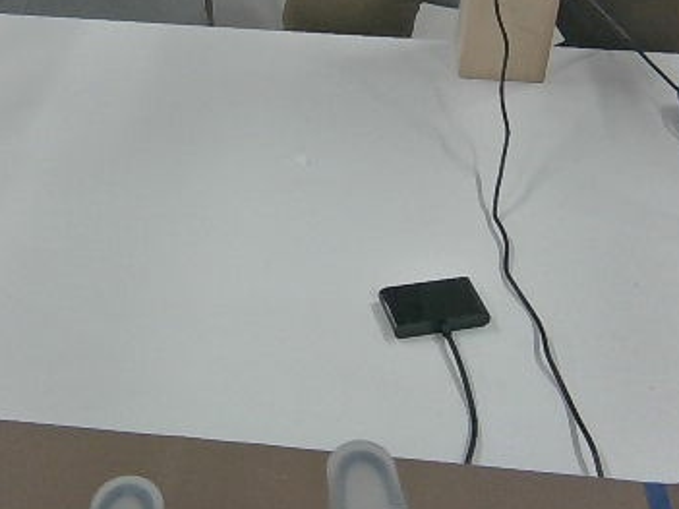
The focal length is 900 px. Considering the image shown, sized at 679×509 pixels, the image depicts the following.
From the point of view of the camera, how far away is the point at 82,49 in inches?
39.25

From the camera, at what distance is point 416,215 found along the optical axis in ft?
2.56

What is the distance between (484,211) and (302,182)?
0.16 metres

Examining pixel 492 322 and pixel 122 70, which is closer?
pixel 492 322

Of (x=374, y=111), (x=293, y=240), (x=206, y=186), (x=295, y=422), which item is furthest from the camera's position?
(x=374, y=111)

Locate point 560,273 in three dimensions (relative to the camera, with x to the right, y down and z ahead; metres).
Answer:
(0.176, 0.015, 0.729)

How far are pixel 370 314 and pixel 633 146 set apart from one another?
0.37m

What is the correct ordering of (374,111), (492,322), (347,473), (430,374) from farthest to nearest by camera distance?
1. (374,111)
2. (492,322)
3. (430,374)
4. (347,473)

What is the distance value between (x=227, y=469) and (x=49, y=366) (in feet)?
0.78

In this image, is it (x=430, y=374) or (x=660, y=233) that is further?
(x=660, y=233)

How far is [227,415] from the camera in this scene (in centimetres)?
59.7

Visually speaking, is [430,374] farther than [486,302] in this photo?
No

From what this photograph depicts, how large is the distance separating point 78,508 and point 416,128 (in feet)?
1.87

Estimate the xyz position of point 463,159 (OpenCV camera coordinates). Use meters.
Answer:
(0.117, -0.090, 0.854)

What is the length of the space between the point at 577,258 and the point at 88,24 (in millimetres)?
645

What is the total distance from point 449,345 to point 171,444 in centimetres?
26.4

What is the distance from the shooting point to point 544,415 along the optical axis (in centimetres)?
61.2

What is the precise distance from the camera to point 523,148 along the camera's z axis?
34.41 inches

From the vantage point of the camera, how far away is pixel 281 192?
0.80 m

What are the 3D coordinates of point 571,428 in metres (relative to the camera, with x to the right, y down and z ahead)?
(0.152, 0.114, 0.604)

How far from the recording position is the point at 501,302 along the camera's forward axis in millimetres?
698

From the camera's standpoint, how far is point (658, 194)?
82.2 cm

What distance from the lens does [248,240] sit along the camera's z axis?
2.433ft
